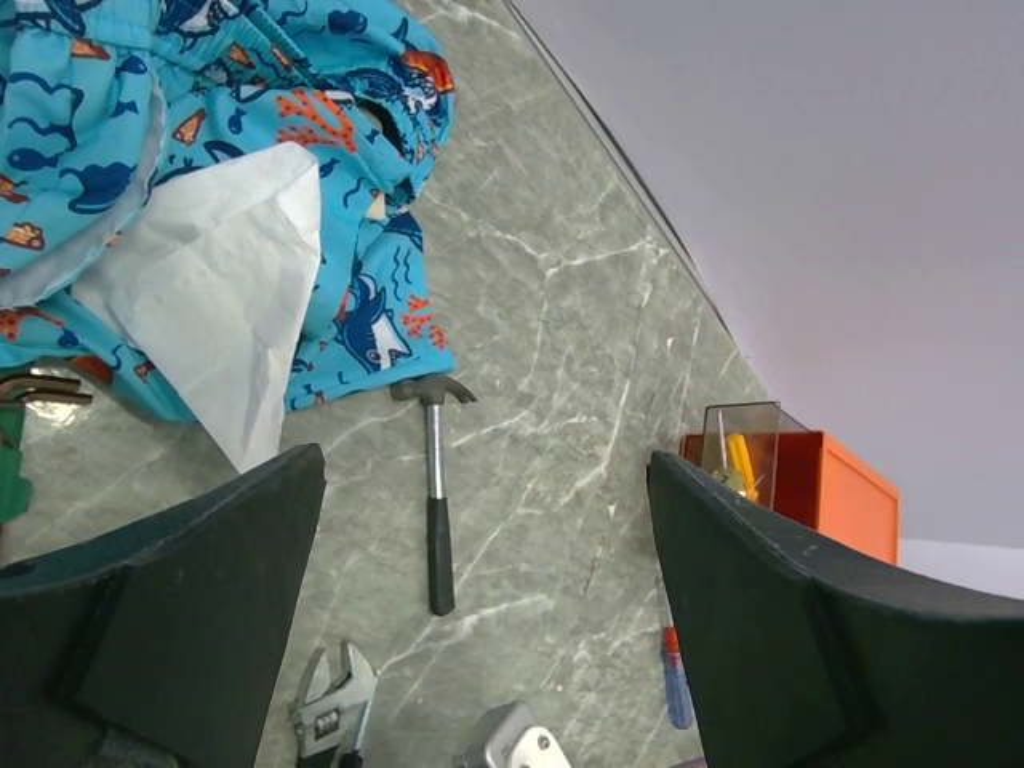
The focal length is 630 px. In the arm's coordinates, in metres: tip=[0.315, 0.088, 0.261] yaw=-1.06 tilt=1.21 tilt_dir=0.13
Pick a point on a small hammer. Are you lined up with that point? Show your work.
Small hammer: pixel (432, 496)
Spot straight below the gripper: (167, 475)
Gap right in the image ≈ 0.169 m
Gap up in the image ≈ -0.010 m
Image right, in the arm's axes = (cos(yaw), sin(yaw)) = (cos(-1.06), sin(-1.06)) = (0.489, -0.872)
Image up, in the arm's axes = (-sin(yaw), cos(yaw)) = (0.872, 0.489)
Move = gap right × image right + gap up × image up = 0.169 × (0.489, -0.872) + (-0.010) × (0.872, 0.489) = (0.074, -0.152) m
Target = tip + move = (0.315, 0.088) + (0.074, -0.152) = (0.389, -0.064) m
Length of the move = √(0.074² + (-0.152)²) = 0.169 m
Lined up (within 0.02 m)? 0.169 ≥ 0.02, so no
